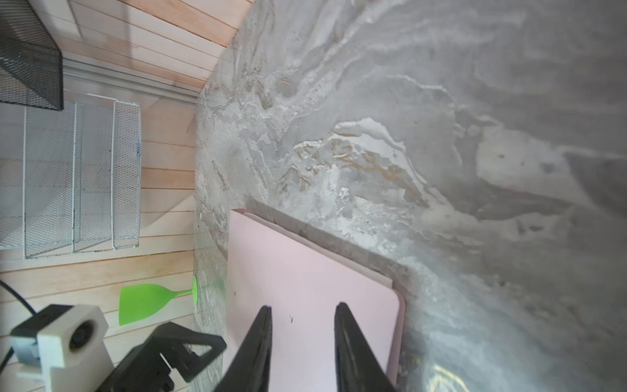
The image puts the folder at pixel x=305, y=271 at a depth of 16.5 centimeters.
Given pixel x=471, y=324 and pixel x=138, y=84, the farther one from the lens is pixel x=138, y=84.
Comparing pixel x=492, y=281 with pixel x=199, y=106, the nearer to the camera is pixel x=492, y=281.
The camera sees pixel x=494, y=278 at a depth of 8.7 centimeters.
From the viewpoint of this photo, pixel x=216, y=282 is 42.8 centimeters away.
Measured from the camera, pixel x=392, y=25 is 12.4 centimeters away.
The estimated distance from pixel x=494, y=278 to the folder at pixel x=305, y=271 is 10.9 centimeters.
